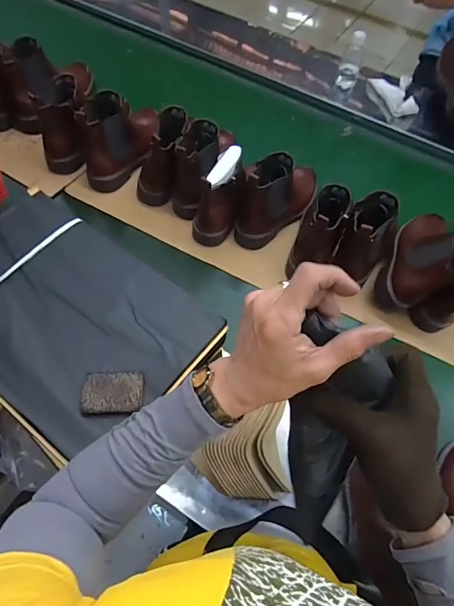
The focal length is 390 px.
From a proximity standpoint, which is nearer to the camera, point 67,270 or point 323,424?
point 323,424

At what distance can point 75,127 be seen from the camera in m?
0.784

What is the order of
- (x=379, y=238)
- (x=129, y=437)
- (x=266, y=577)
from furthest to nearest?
(x=379, y=238) > (x=129, y=437) > (x=266, y=577)

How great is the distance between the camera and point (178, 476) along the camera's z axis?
0.539 meters

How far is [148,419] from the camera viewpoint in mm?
310

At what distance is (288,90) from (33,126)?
2.147ft

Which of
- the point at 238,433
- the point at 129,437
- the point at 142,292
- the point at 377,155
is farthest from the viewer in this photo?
the point at 377,155

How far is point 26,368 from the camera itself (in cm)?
47.3

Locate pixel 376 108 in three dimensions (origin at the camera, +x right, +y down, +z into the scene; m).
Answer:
(0.398, -0.515, 1.031)

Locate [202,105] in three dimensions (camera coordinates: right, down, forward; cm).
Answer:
(-6.5, -52.0, 102.3)

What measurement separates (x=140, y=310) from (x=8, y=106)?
0.679 meters

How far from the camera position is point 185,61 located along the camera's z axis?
1009 mm

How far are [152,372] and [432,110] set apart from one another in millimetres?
1099

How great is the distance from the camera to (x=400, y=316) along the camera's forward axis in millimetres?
718

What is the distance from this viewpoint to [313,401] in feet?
1.025

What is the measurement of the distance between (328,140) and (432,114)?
356mm

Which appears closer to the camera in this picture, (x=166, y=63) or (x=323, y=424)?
(x=323, y=424)

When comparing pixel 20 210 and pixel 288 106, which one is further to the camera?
pixel 288 106

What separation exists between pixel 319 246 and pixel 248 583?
512 millimetres

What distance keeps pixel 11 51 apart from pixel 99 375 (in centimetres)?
77.0

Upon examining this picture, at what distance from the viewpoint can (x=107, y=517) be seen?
0.300 metres

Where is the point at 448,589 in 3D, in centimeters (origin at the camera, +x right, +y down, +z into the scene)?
(15.8, 20.4, 27.7)

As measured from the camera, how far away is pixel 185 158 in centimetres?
70.8
